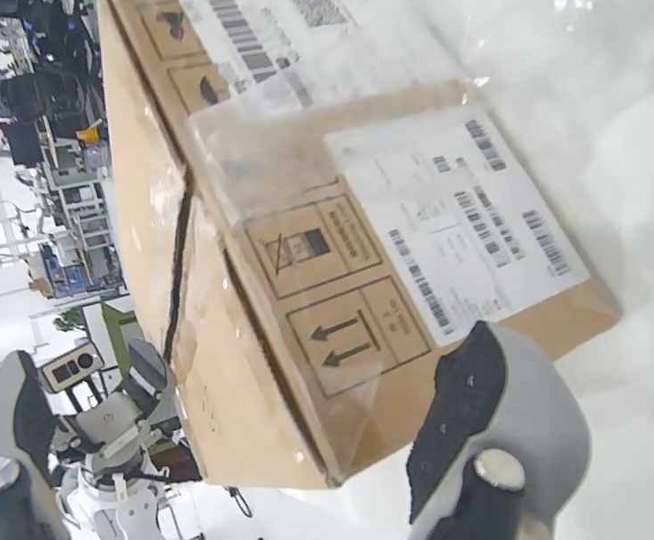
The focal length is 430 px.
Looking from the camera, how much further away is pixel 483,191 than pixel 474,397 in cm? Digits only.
11.1
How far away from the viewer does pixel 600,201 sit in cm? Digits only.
20.9
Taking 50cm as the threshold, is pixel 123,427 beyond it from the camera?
no
